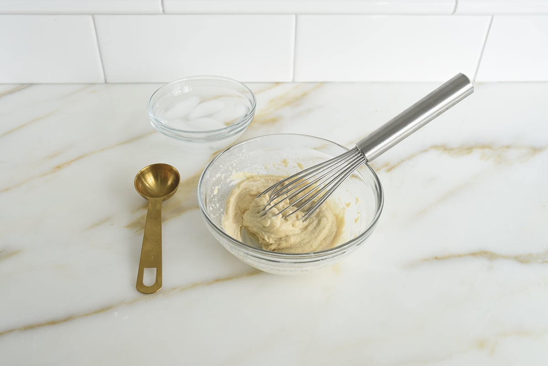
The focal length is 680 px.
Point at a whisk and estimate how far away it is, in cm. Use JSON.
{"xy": [364, 152], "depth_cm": 50.5}
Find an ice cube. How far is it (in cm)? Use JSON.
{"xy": [203, 124], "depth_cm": 67.9}
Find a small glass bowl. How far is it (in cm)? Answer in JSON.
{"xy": [288, 163], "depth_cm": 60.4}
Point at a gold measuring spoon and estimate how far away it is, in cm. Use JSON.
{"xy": [155, 193], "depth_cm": 58.0}
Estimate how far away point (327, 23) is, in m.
0.691
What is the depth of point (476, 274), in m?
0.525
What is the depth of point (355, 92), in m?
0.728
